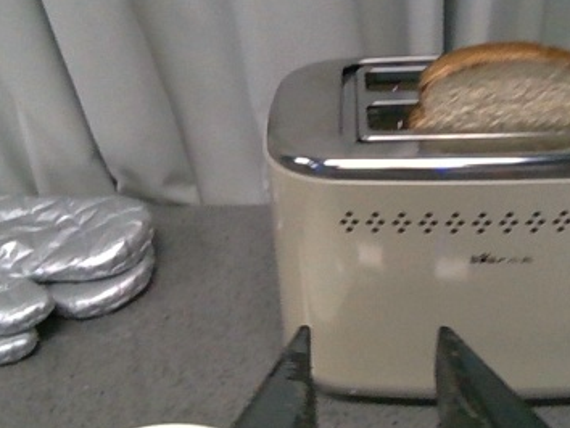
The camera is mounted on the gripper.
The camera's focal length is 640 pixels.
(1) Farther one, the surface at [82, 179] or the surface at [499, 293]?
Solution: the surface at [82, 179]
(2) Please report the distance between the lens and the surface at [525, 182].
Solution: 0.307m
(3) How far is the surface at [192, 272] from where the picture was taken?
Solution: 0.541m
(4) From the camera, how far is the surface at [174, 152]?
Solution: 0.603m
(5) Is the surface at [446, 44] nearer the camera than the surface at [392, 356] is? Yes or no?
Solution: no
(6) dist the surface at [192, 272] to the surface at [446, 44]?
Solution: 0.295m
